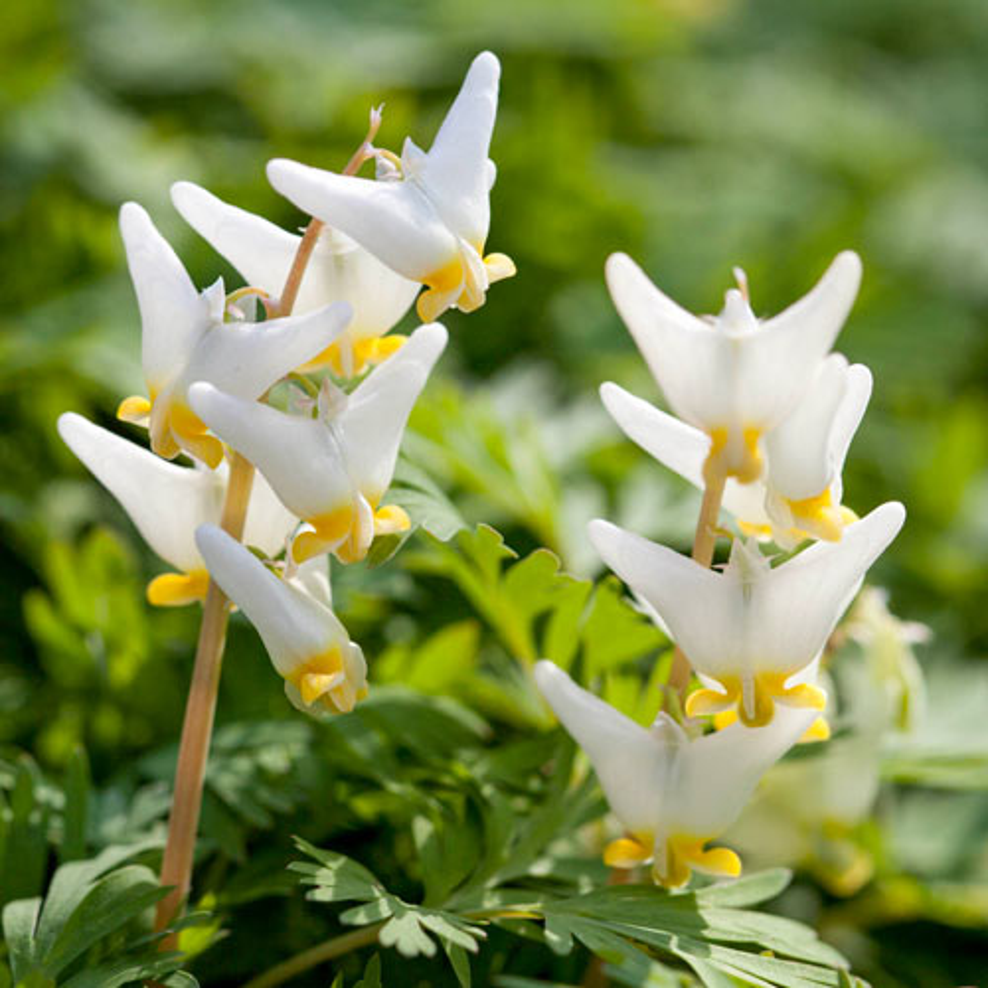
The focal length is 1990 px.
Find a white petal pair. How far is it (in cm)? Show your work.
Pixel: (751, 609)
Edge pixels: (637, 593), (854, 593)
Apparent span = 854 − 637 = 217 px
Actual span ≈ 1.4 cm
Depth = focal length × actual span ÷ apparent span = 1990 × 1.4 ÷ 217 = 12.8 cm
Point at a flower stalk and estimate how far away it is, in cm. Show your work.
Pixel: (214, 633)
Edge pixels: (155, 929), (374, 111)
Apparent span = √((374 − 155)² + (929 − 111)²) = 847 px
Actual span ≈ 5.6 cm
Depth = focal length × actual span ÷ apparent span = 1990 × 5.6 ÷ 847 = 13.2 cm
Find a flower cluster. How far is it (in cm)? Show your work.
Pixel: (309, 350)
Edge pixels: (202, 599), (487, 54)
Apparent span = √((487 − 202)² + (599 − 54)²) = 615 px
Actual span ≈ 3.9 cm
Depth = focal length × actual span ÷ apparent span = 1990 × 3.9 ÷ 615 = 12.6 cm
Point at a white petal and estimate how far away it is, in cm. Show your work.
Pixel: (279, 253)
Edge pixels: (172, 200), (406, 311)
Apparent span = √((406 − 172)² + (311 − 200)²) = 259 px
Actual span ≈ 1.7 cm
Depth = focal length × actual span ÷ apparent span = 1990 × 1.7 ÷ 259 = 13.1 cm
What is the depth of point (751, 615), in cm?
12.6
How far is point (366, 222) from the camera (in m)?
0.12
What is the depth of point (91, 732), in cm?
16.3
